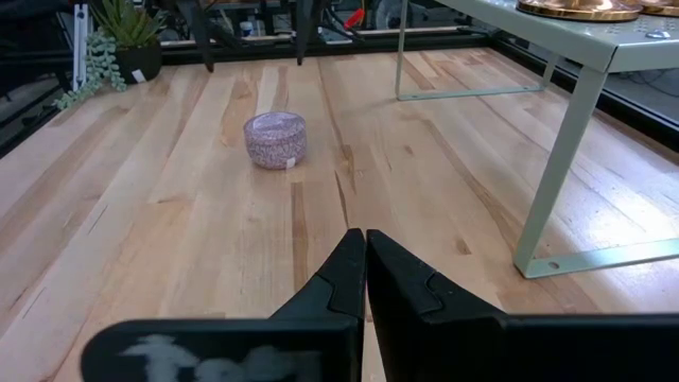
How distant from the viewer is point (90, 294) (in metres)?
0.233

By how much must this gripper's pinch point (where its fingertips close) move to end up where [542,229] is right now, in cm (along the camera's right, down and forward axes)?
(11.6, 0.5, 10.1)

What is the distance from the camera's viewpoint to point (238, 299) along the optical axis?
227mm

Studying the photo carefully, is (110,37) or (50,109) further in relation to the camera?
(110,37)

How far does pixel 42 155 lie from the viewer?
0.383 m

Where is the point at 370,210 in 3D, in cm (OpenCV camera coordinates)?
(2.9, 1.6, 29.7)

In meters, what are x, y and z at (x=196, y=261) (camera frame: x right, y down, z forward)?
(-0.103, 0.052, 0.254)

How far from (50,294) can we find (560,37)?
0.351 meters

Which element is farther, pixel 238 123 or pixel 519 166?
pixel 238 123

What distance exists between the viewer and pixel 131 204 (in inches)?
12.22

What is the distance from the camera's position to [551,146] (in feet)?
1.222

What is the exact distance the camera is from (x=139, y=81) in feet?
1.837

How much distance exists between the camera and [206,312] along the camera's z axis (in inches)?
8.67

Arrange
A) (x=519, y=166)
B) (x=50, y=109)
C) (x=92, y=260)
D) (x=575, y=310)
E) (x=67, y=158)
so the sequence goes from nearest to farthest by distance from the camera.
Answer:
1. (x=575, y=310)
2. (x=92, y=260)
3. (x=519, y=166)
4. (x=67, y=158)
5. (x=50, y=109)

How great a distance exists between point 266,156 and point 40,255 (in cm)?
19.4

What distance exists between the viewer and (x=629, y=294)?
0.732ft

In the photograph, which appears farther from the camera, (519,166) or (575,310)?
(519,166)

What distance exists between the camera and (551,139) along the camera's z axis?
1.264ft

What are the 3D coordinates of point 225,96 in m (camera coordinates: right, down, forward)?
(-0.165, -0.142, 0.513)

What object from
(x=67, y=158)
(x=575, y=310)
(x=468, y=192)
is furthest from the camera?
(x=67, y=158)

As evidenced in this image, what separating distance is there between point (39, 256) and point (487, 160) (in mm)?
400

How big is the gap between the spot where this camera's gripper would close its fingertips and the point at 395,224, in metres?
0.177

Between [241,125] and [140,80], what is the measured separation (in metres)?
0.257

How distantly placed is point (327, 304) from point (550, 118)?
466 mm

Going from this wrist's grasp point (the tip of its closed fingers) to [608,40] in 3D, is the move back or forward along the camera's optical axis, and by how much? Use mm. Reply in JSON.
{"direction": "forward", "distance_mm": 47}

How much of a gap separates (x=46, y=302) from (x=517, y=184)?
0.382 m

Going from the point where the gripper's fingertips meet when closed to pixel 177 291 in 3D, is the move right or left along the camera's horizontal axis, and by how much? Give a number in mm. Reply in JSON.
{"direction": "left", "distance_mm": 118}
